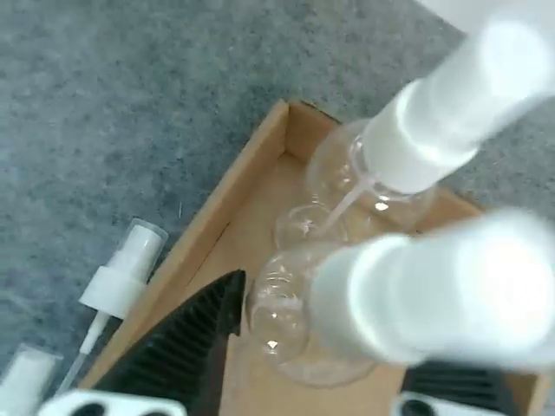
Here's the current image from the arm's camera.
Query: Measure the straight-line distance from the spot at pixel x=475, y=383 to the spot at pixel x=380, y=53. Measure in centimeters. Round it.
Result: The distance is about 20cm.
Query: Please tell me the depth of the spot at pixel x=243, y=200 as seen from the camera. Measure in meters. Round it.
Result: 0.19m.
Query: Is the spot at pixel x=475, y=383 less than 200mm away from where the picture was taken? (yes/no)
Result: Yes
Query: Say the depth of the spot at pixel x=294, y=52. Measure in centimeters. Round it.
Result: Around 23cm.
